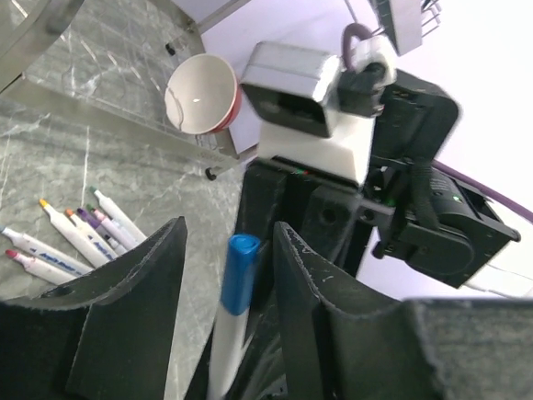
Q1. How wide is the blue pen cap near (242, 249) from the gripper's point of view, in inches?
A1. I'd say 0.5 in.

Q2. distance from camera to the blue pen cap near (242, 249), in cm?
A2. Depth: 13.1 cm.

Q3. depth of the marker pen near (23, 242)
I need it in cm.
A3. It's about 28.5 cm away.

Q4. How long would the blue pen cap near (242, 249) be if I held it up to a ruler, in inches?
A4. It's about 1.3 in long.

